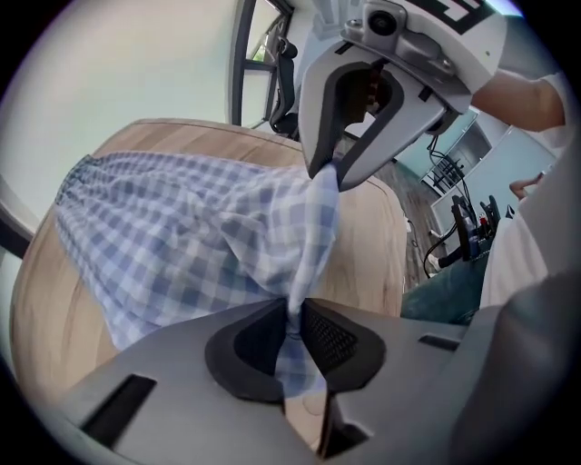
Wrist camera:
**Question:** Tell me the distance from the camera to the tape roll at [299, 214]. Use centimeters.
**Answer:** No tape roll visible

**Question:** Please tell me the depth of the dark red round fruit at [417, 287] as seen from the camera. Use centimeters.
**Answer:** Not found

**Question:** Answer this for the image: the fabric at [292, 318] closer to the camera than the surface at [317, 209]? True or false?
**Answer:** False

